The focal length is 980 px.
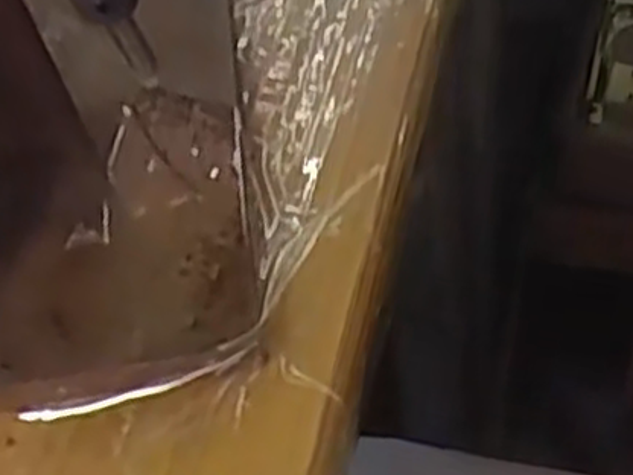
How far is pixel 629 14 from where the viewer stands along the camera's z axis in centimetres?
63.2

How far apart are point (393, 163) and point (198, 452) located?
0.102 m

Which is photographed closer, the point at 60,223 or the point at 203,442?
the point at 203,442

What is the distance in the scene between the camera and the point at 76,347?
24.9 centimetres

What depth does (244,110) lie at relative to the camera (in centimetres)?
30.0

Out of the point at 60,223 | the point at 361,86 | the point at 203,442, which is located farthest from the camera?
the point at 361,86

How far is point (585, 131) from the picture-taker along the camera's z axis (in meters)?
0.569

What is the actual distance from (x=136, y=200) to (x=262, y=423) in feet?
0.235

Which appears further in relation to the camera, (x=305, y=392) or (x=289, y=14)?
(x=289, y=14)

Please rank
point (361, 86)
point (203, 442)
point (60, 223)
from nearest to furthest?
point (203, 442)
point (60, 223)
point (361, 86)

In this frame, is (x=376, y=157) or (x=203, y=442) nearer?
(x=203, y=442)

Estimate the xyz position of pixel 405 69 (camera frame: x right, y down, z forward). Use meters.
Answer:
(0.029, -0.052, 0.313)

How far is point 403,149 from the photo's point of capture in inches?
11.58

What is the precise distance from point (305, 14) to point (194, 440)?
151 millimetres

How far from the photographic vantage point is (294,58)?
1.043ft

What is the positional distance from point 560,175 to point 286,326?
37.2cm

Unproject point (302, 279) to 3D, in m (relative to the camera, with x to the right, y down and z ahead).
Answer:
(-0.003, 0.011, 0.259)

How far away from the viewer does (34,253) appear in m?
0.266

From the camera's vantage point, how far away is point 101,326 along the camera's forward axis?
0.827 feet

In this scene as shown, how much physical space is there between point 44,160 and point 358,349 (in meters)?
0.092

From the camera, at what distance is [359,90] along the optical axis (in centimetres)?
30.6

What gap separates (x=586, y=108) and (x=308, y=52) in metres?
0.323

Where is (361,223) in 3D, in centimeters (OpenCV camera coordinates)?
(1.3, -0.4, 27.4)
